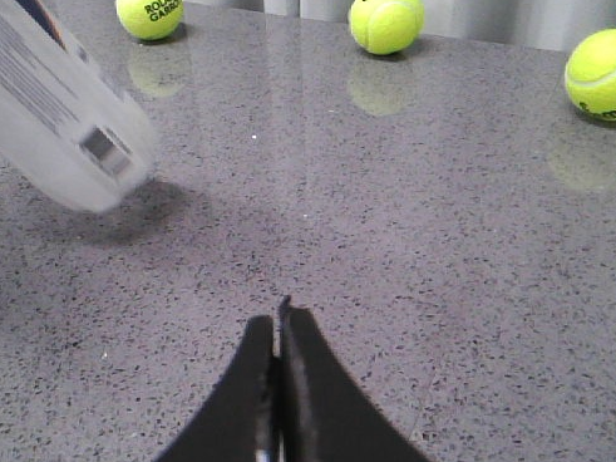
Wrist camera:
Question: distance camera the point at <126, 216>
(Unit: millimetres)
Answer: 395

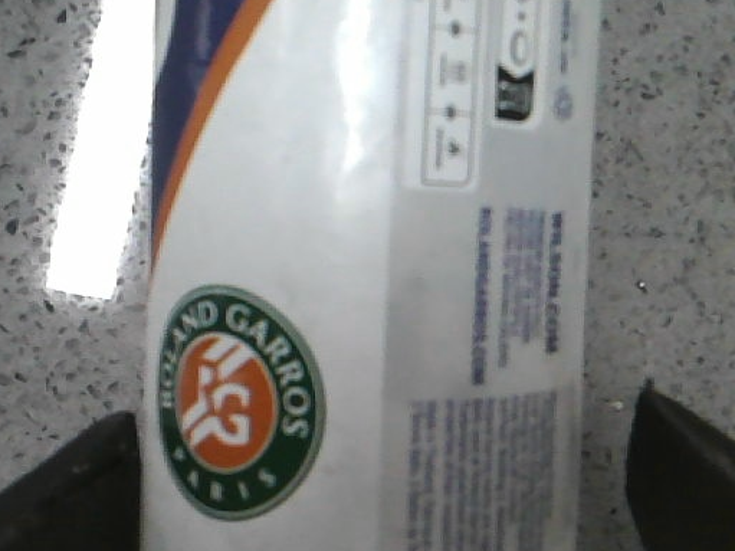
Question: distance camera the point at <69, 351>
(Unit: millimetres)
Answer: 152

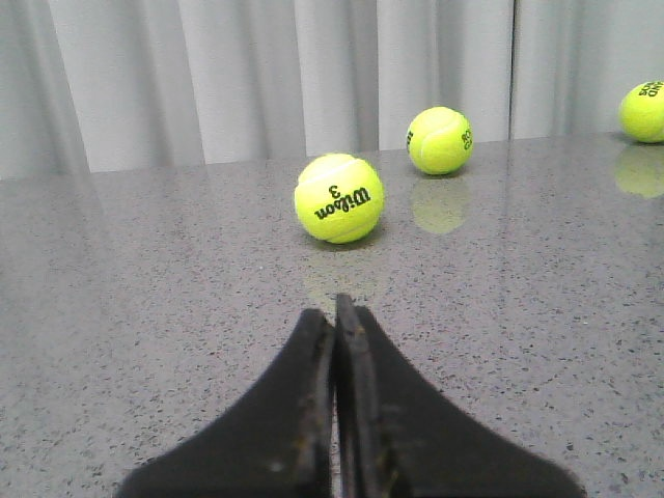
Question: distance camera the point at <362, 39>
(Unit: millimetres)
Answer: 623

